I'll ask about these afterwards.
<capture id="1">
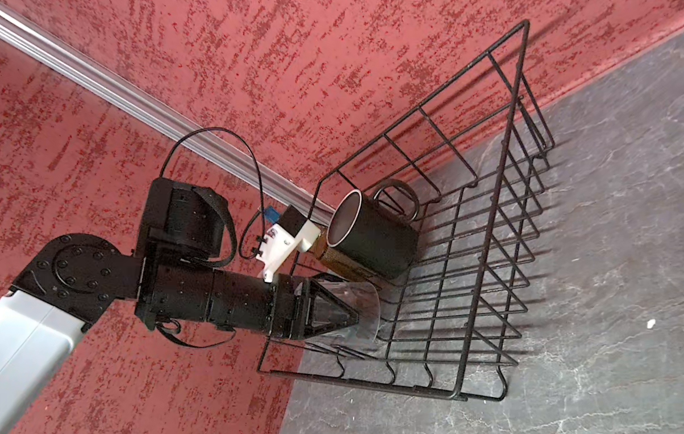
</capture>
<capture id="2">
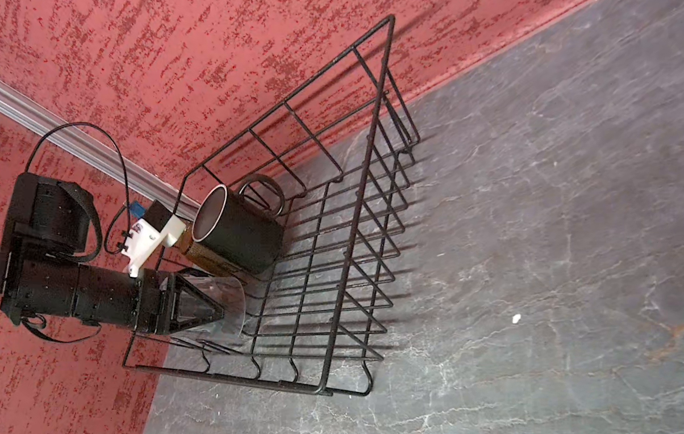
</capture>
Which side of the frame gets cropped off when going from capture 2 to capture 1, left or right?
Right
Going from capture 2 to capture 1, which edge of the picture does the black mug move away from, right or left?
Left
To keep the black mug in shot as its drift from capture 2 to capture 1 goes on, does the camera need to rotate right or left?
Right
